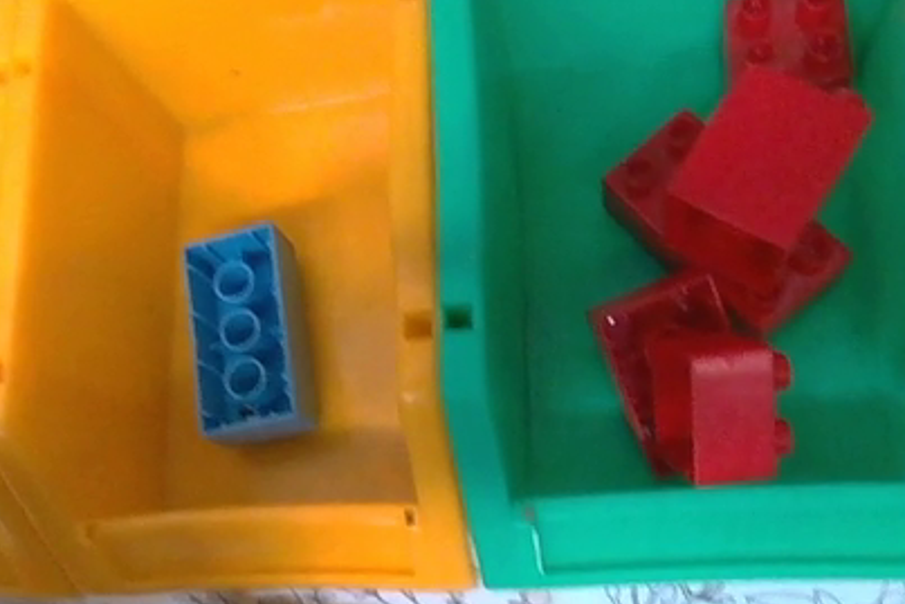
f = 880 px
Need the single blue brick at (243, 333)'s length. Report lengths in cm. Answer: 6.6 cm
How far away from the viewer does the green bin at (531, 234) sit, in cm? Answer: 27.2 cm
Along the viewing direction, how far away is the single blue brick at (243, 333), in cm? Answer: 27.3 cm
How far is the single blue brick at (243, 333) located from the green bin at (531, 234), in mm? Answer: 94 mm
